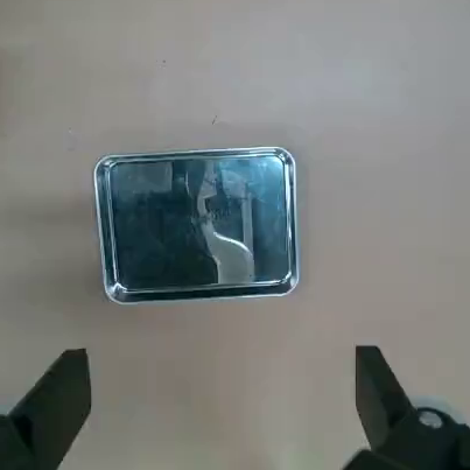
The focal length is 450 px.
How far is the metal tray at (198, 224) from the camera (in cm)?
61.3
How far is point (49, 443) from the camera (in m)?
0.114
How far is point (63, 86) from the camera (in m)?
0.594
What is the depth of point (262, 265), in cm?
62.7
